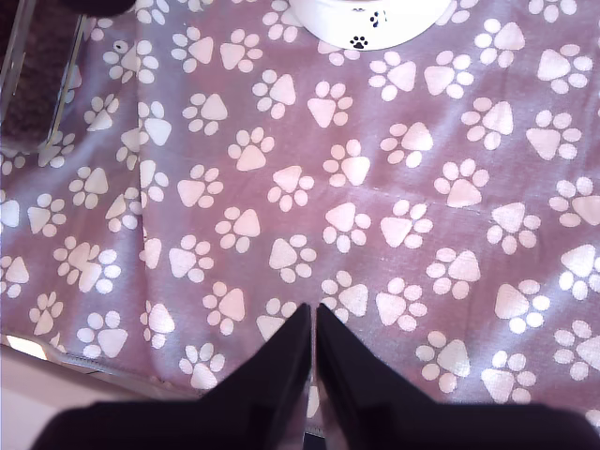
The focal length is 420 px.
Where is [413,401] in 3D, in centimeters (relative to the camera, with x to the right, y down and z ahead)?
(1.9, 3.2, 7.7)

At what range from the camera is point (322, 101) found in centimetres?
29.4

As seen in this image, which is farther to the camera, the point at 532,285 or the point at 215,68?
the point at 215,68

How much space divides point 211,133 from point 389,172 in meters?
0.130

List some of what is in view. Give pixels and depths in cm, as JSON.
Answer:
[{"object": "cloth", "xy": [309, 205], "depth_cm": 28.8}]

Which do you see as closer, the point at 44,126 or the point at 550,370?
the point at 550,370

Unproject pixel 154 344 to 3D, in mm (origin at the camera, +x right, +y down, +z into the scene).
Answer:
(-103, 80, 289)

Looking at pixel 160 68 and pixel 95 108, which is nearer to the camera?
pixel 160 68

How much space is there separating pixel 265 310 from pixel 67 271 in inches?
5.95

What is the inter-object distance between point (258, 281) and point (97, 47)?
0.712 feet

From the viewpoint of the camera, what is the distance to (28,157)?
1.062ft

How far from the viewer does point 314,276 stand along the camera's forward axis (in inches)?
11.11

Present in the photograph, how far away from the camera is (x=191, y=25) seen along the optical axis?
316 mm

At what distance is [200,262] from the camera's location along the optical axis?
296mm

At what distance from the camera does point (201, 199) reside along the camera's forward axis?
0.301 meters

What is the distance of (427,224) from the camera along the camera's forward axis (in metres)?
0.274

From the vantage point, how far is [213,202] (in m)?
0.299

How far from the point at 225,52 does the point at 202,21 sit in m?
0.031
